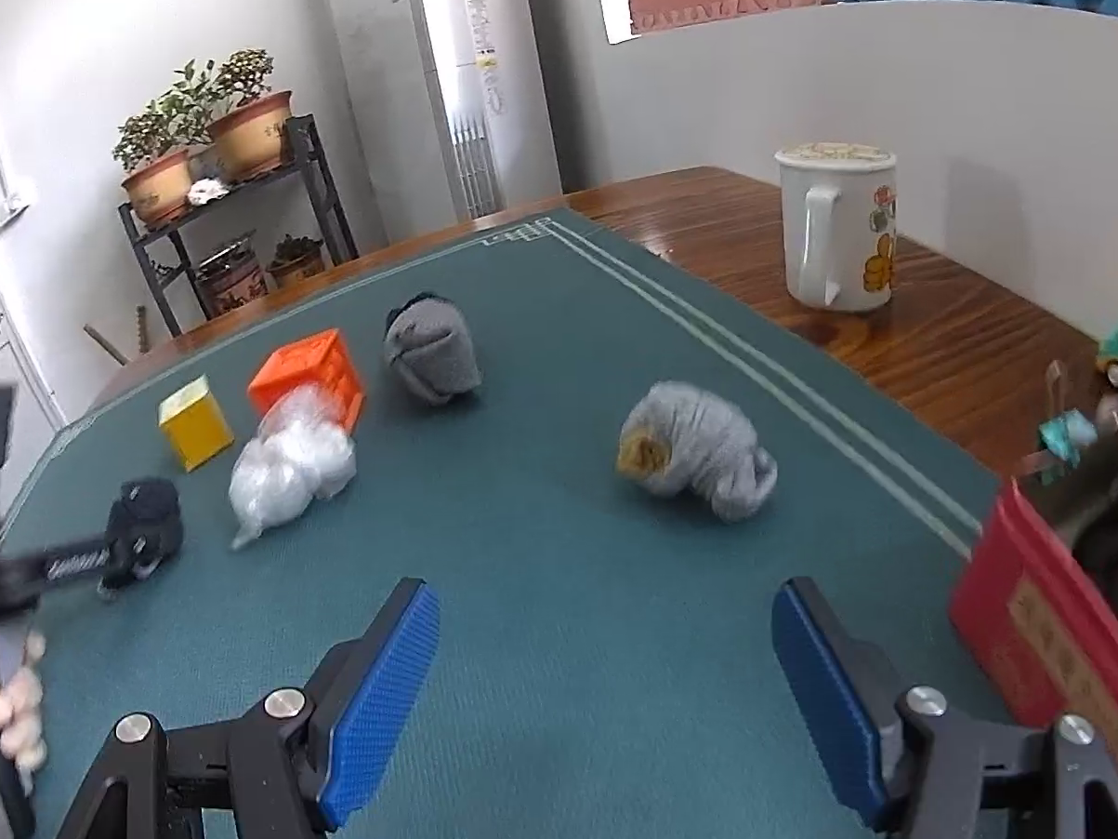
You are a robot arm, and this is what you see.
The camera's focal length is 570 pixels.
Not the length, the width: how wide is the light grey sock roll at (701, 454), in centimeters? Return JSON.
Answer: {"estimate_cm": 4.0}
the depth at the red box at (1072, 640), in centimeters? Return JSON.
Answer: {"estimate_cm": 10.2}
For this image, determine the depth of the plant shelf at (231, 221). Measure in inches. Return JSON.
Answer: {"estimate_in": 56.2}
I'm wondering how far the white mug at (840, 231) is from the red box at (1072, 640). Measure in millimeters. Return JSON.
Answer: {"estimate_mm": 277}
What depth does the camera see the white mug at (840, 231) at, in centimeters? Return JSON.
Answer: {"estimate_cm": 31.3}
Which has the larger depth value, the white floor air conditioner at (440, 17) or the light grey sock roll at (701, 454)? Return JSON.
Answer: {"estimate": "white floor air conditioner"}
